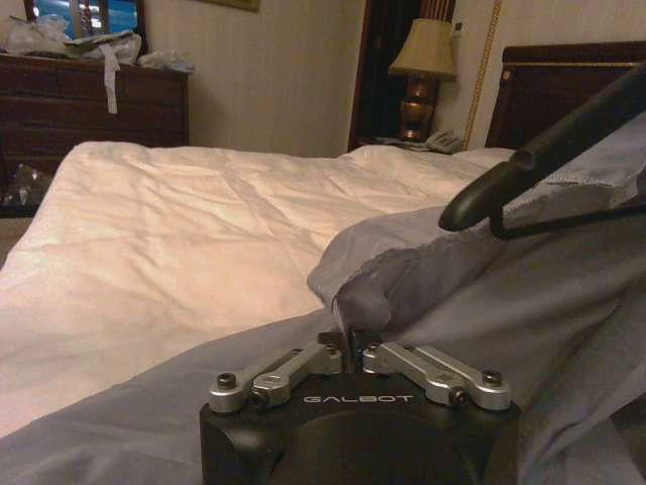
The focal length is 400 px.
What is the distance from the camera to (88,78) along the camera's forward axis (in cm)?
250.3

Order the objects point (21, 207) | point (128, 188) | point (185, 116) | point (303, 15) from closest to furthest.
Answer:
1. point (128, 188)
2. point (21, 207)
3. point (185, 116)
4. point (303, 15)

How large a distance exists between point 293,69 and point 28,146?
2122 mm

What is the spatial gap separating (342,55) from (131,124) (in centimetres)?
201.1

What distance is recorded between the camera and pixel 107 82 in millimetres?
2518

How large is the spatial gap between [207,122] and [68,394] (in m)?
3.352

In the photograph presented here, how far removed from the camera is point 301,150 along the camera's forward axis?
151.22 inches

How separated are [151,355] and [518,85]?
2.336m

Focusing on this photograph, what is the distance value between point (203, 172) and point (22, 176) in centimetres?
204.0

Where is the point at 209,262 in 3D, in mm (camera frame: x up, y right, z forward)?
(-23, -186, 639)

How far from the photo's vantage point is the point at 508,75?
85.67 inches

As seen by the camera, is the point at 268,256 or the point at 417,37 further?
the point at 417,37

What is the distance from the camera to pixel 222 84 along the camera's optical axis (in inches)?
130.97

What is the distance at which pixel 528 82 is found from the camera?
6.849 feet

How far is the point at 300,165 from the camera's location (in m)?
1.529

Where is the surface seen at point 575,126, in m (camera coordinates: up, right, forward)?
(0.080, 0.165, 0.260)

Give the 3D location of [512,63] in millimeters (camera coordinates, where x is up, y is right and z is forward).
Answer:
(1008, 1023, 2153)

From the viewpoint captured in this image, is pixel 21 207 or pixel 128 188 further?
pixel 21 207

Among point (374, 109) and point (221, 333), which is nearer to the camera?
point (221, 333)

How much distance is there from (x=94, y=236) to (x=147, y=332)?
0.987 ft

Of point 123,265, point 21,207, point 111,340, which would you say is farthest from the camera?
point 21,207

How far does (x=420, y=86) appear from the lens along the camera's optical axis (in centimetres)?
259.6

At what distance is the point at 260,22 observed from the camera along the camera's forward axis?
3.270 meters
